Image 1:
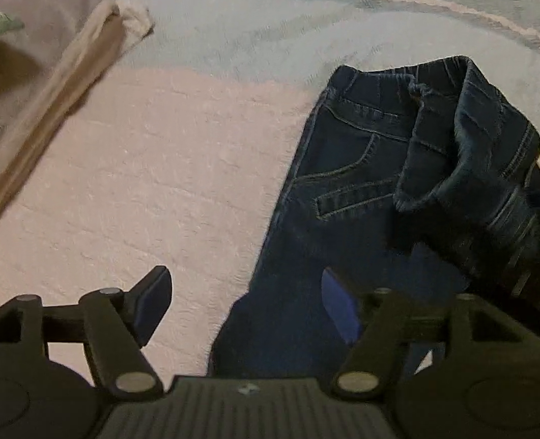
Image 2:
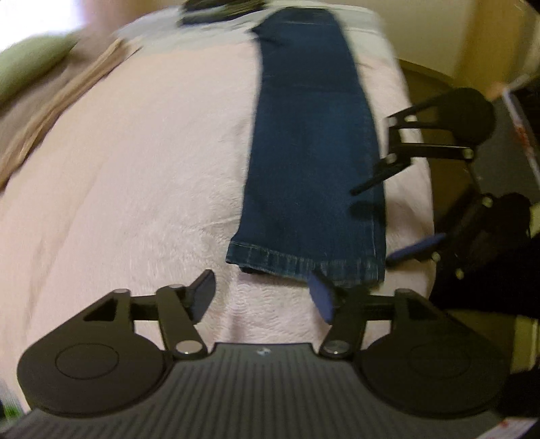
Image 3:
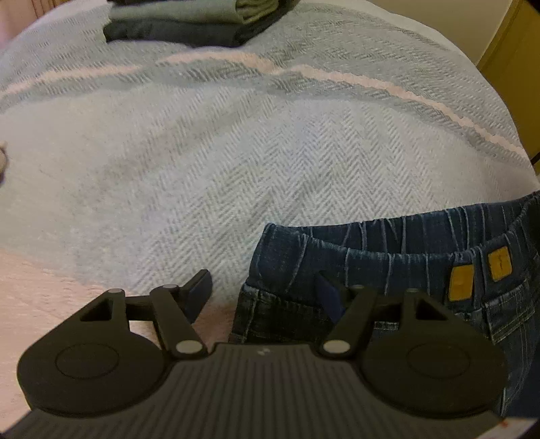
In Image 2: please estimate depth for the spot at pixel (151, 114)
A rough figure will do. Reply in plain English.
About 41 cm.
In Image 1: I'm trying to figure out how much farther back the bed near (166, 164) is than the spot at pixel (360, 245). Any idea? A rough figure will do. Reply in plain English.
It's 7 cm deeper.
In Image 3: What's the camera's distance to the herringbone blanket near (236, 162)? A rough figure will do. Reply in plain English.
19 cm from the camera.
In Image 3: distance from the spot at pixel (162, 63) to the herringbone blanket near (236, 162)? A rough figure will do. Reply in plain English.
Just about 18 cm.
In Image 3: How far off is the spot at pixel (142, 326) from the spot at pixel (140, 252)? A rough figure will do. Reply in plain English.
Approximately 5 cm.
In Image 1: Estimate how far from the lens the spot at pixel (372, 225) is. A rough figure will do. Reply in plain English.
I'd estimate 32 cm.
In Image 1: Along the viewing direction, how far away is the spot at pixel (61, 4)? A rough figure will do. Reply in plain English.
Maybe 39 cm.
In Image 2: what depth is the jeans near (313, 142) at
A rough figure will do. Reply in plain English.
Somewhere near 30 cm.
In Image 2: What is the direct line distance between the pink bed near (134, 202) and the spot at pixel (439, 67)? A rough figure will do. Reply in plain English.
Roughly 240 cm.
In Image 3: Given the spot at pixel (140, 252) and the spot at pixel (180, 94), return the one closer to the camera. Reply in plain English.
The spot at pixel (140, 252).
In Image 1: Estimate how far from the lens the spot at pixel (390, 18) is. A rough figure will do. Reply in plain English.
About 48 cm.
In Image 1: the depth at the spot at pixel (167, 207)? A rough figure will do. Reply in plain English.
About 36 cm from the camera.
